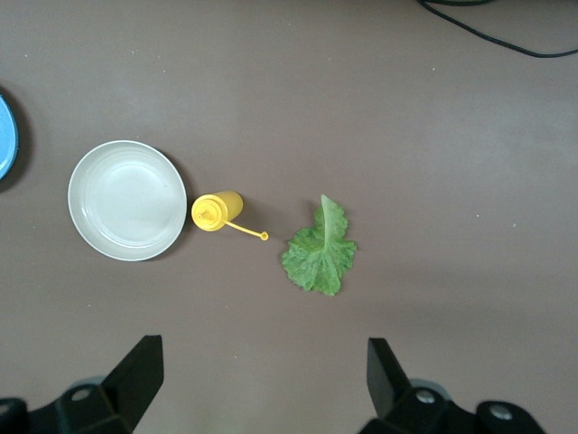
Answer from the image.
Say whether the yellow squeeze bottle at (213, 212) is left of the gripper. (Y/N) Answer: Y
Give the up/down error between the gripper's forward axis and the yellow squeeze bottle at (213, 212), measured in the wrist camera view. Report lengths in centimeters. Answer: up by 3.5 cm
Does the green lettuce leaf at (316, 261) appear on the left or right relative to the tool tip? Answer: right
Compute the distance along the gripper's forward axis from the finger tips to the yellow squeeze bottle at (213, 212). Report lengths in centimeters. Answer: 28.5 cm
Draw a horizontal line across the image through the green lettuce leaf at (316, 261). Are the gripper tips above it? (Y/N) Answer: N
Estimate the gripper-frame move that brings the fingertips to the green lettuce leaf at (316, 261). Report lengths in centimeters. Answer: right by 5.7 cm, down by 6.0 cm and forward by 41.3 cm
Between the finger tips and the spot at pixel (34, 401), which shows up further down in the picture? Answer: the spot at pixel (34, 401)
